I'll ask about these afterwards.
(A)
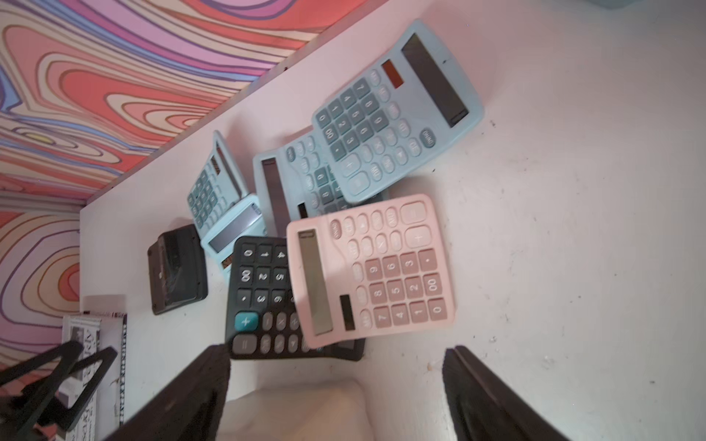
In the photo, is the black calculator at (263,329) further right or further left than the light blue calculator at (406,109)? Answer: Left.
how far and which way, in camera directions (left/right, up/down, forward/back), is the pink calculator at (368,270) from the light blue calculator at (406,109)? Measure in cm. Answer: Left 3.7 cm, down 14.8 cm, back 0.5 cm.
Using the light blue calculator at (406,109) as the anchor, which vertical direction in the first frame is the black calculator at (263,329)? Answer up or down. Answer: Down.
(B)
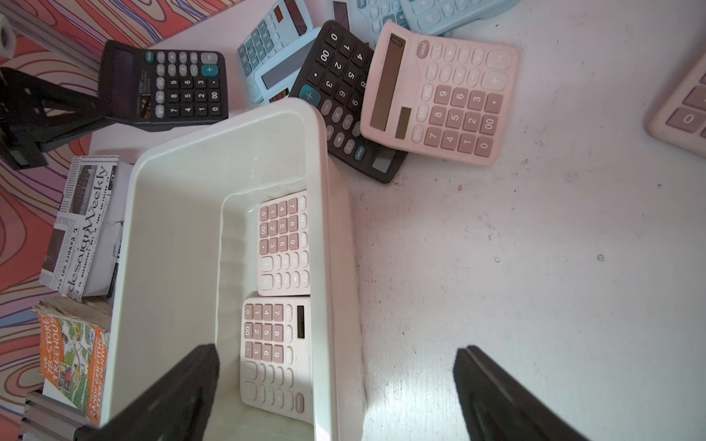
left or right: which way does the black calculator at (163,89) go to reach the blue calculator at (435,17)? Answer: Right.
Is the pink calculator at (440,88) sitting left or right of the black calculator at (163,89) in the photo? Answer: Right.
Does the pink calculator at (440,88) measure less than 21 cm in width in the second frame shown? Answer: Yes.
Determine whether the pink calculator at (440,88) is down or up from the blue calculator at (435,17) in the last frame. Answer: Down.
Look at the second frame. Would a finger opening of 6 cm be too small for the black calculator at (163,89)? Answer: Yes.
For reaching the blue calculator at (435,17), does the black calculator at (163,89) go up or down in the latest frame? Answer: Up.
